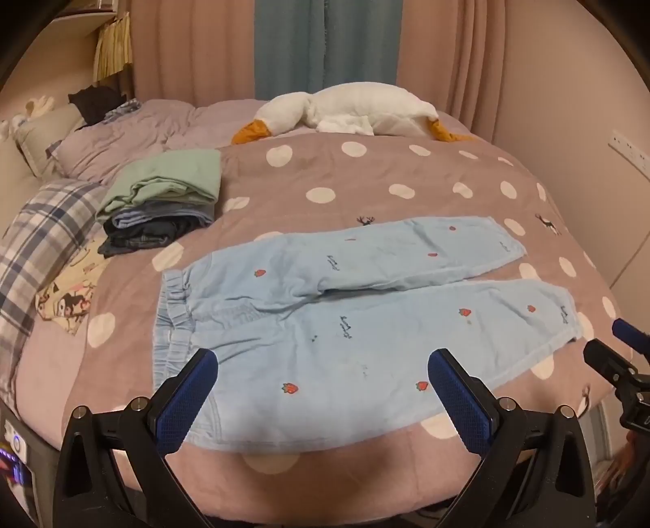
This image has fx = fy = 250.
### From where this photo was taken, how far away is the dusty-pink polka-dot quilt at 366,183?
Roughly 57.3 cm from the viewpoint.

### What's the distance from my viewpoint to point 444,384?
Point 444,384 sits about 8.9 cm away.

### The elastic waistband at 173,321 or the plush goose at 349,112: which one is nearer the camera?
The elastic waistband.

### More than 200 cm between the camera and point 499,116?
no

